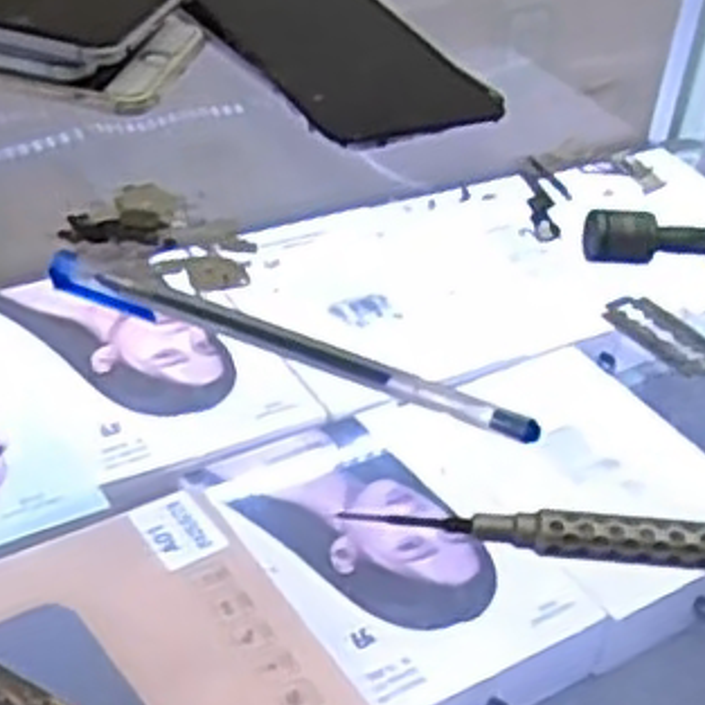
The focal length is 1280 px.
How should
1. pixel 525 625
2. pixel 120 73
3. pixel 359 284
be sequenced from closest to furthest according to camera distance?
pixel 120 73, pixel 525 625, pixel 359 284

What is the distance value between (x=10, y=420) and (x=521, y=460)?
26.6cm

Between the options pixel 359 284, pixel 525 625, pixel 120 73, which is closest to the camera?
pixel 120 73

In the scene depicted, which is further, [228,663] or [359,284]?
[359,284]

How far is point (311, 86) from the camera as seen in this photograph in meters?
0.477

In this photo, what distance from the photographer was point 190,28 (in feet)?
1.692

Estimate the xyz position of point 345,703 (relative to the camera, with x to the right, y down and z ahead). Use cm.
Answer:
(-0.3, 14.1, 50.7)

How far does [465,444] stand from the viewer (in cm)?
68.0

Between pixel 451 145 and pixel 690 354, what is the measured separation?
0.420 ft

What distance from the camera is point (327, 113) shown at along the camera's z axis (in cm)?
46.8

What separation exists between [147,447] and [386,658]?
0.570 ft

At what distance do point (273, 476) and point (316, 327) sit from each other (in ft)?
0.479

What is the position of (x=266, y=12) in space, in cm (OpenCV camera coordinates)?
(-3.4, -13.7, 52.3)

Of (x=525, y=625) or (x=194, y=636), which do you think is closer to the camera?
(x=194, y=636)

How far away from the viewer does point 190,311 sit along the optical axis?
374mm

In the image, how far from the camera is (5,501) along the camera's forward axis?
612 millimetres

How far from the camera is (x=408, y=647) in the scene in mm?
572

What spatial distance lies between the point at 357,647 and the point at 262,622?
56 mm

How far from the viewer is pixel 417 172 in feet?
1.515

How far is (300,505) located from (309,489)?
0.044ft

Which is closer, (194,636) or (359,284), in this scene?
(194,636)

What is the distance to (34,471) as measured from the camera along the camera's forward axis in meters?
0.631

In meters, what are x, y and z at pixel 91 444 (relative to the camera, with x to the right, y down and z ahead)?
(-0.133, 0.047, 0.653)
